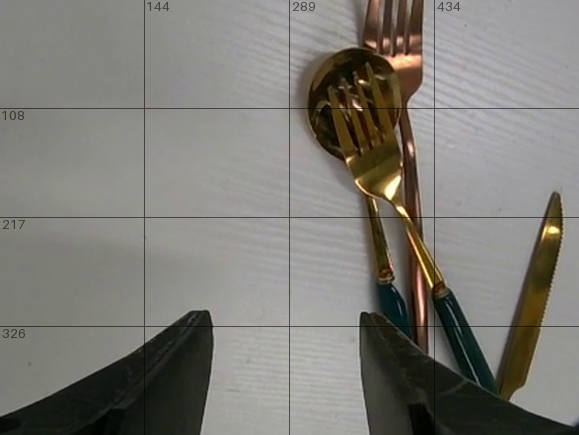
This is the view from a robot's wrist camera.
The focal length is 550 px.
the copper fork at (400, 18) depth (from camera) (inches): 9
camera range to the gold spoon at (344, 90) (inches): 9
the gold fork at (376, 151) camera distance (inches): 9
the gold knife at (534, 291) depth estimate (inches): 11
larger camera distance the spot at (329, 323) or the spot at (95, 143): spot at (329, 323)
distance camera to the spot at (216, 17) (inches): 9
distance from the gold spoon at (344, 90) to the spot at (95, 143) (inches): 4
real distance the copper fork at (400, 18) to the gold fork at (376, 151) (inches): 2
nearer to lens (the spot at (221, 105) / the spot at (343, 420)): spot at (221, 105)
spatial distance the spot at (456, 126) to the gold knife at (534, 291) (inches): 4
